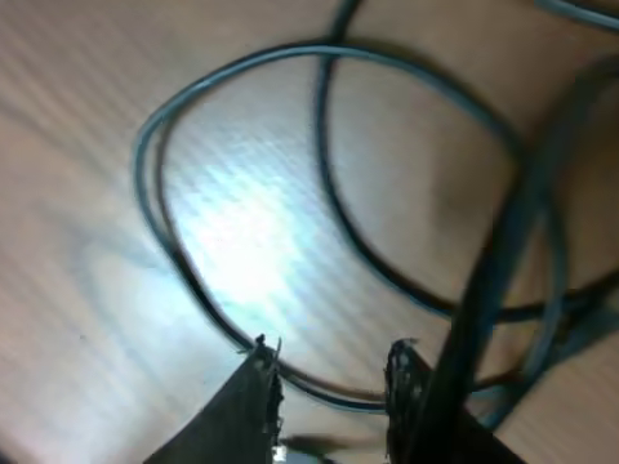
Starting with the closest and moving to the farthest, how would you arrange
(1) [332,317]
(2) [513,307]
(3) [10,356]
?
(2) [513,307] → (1) [332,317] → (3) [10,356]

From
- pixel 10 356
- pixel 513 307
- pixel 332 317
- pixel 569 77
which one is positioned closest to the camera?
pixel 569 77

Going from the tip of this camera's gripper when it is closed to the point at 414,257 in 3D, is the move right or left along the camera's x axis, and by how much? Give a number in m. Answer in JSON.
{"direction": "right", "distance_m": 0.038}

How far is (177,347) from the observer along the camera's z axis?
0.20 metres

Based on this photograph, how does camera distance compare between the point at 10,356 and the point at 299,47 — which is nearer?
the point at 299,47

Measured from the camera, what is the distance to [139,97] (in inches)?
6.78

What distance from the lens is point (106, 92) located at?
0.17 m

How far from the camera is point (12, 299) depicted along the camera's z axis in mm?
223

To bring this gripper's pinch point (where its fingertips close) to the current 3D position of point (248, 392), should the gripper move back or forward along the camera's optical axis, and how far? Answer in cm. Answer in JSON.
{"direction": "back", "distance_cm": 1.8}

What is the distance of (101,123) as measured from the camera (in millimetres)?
180

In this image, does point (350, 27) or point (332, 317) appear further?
point (332, 317)

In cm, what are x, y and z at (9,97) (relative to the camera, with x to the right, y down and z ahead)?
(-13.3, -6.0, 18.8)

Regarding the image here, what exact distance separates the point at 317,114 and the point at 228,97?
3.6cm

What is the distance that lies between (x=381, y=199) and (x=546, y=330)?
0.267ft

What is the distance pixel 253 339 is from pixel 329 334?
36mm

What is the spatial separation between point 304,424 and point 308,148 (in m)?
0.13

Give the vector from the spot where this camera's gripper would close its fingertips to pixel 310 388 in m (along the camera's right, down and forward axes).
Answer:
(-0.003, 0.038, 0.098)

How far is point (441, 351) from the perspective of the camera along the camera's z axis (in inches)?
6.67

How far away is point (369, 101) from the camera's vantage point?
151mm

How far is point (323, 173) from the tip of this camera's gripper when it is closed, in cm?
8.9

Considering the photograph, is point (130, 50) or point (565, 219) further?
point (130, 50)

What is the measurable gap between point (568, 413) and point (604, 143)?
10.8 cm

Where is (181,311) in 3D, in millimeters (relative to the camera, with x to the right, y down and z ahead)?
(-60, 37, 198)

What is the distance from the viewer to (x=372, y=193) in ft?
0.53

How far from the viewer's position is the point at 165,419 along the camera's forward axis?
0.22 meters

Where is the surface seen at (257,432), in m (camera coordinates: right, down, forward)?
(-0.010, 0.039, 0.082)

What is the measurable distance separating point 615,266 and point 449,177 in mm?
68
